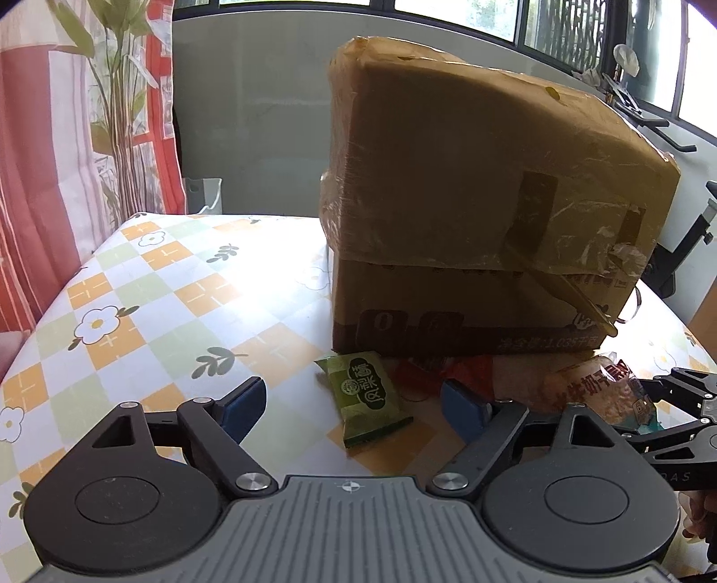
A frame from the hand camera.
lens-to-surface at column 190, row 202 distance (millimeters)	1015
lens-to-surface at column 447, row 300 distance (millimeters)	233
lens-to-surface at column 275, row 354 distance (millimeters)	265
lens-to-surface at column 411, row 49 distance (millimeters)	139
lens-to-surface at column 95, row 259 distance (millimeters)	349
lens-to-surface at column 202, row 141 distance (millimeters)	1175
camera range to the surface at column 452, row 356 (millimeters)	271
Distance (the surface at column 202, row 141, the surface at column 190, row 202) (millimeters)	374
